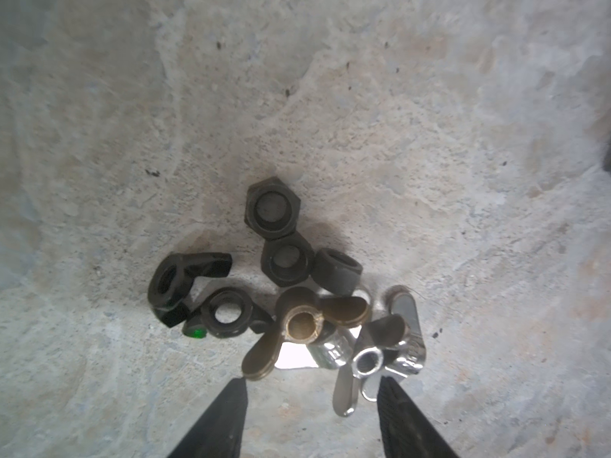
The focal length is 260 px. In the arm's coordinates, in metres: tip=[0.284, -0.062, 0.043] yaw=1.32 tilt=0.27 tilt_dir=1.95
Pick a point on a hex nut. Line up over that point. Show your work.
Hex nut: pixel (273, 202)
Going straight down, the gripper lands at: (300, 348)
Error right in the picture ≈ -0.008 m
Error up in the picture ≈ 0.060 m
Picture right, in the arm's axes = (cos(yaw), sin(yaw)) = (cos(1.32), sin(1.32)) = (0.248, 0.969)
Picture up, in the arm's axes = (-sin(yaw), cos(yaw)) = (-0.969, 0.248)
Move = error right × picture right + error up × picture up = -0.008 × (0.248, 0.969) + 0.060 × (-0.969, 0.248) = (-0.060, 0.007) m
Target = tip + move = (0.284, -0.062) + (-0.060, 0.007) = (0.224, -0.055) m
Length of the move = √((-0.060)² + 0.007²) = 0.060 m
Lined up before moving (within 0.02 m)? 0.060 ≥ 0.02, so no
